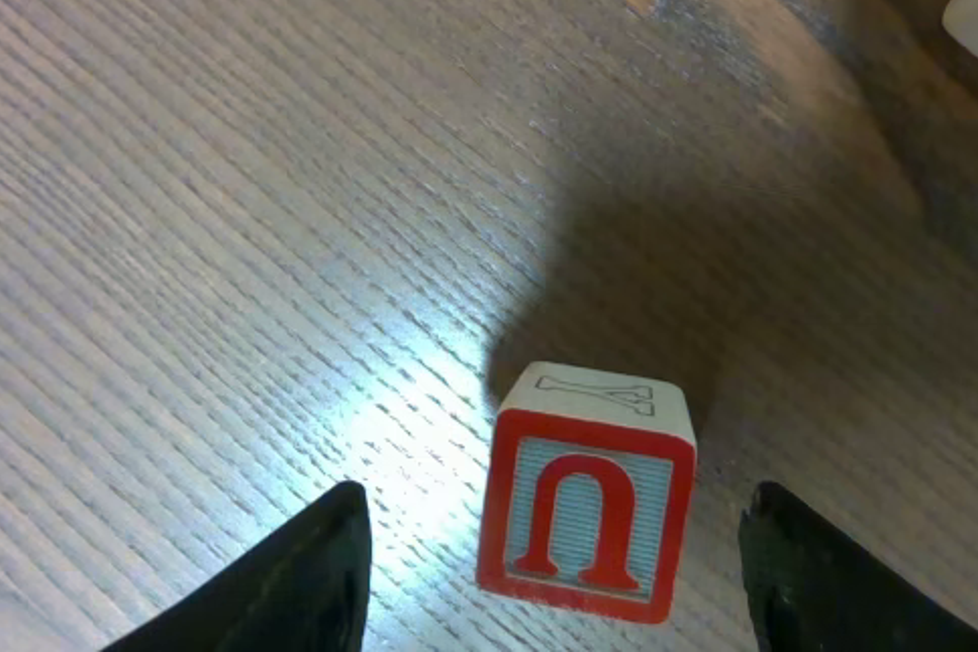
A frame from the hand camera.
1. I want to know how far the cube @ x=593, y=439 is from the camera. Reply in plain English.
The depth of the cube @ x=593, y=439 is 10 cm.
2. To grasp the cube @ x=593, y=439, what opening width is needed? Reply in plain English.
Width-wise, the cube @ x=593, y=439 comes in at 3 cm.
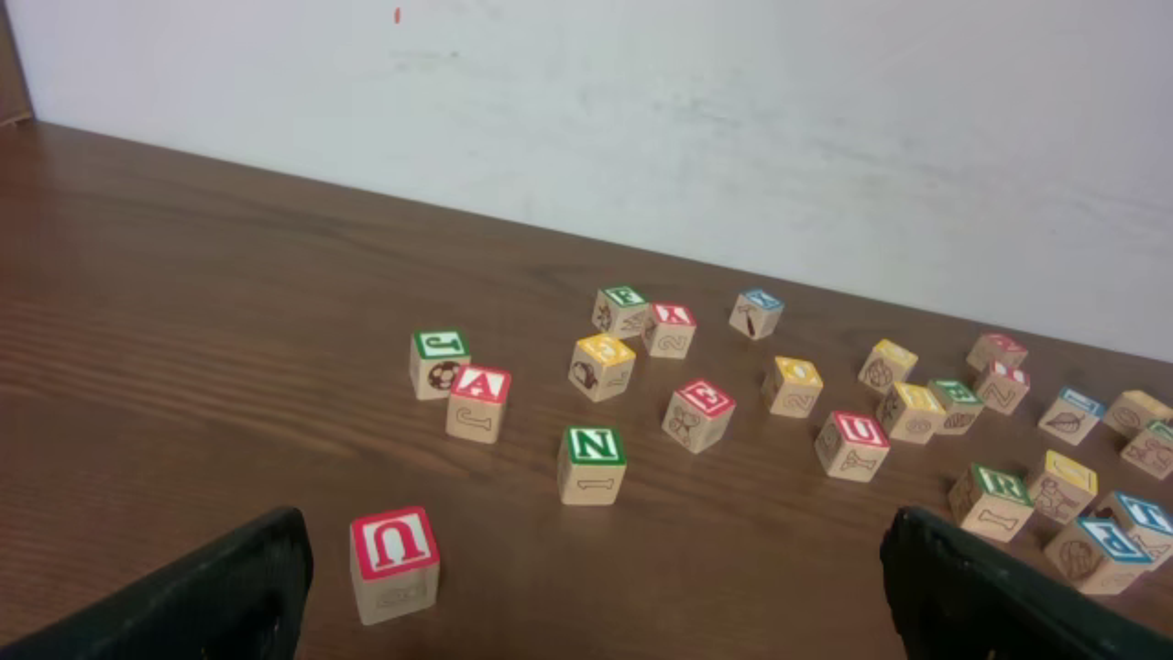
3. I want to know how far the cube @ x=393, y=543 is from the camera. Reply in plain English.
The depth of the cube @ x=393, y=543 is 24 cm.
